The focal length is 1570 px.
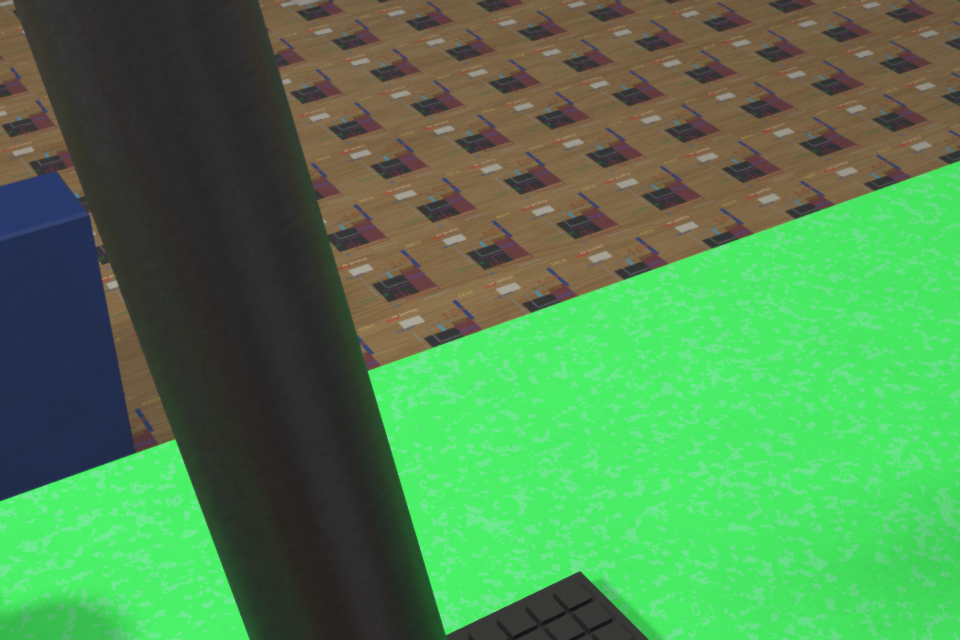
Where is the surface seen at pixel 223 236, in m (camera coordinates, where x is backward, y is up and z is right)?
(-0.394, 0.021, -0.064)

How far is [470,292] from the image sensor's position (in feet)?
8.182

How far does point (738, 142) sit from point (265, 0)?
1179 millimetres

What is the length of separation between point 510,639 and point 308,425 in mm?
473

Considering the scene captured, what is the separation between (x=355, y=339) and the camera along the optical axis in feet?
1.439

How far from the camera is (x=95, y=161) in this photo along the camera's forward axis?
0.388m

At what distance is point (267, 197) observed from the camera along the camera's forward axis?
0.398 metres

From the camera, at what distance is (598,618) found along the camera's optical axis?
0.876 metres

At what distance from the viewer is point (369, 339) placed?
94.27 inches

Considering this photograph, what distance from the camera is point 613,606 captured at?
888 mm

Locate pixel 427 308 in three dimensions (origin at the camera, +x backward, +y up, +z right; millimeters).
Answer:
(-2460, 18, -82)

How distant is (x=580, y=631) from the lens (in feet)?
2.849

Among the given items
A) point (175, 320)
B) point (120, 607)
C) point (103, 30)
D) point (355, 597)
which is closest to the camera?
point (103, 30)

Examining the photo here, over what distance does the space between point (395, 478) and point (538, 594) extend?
17.91 inches

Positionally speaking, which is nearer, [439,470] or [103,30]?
[103,30]

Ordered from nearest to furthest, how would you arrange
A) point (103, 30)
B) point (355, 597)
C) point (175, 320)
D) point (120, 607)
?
point (103, 30), point (175, 320), point (355, 597), point (120, 607)

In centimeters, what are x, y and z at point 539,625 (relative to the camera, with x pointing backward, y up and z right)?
(-87.7, -17.1, 3.3)

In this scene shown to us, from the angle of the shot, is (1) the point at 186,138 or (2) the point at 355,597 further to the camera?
(2) the point at 355,597

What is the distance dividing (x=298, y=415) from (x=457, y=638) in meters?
0.471

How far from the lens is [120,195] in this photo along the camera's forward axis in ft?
1.283

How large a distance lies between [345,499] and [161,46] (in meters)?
0.138

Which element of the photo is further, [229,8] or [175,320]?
[175,320]

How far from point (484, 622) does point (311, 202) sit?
507mm
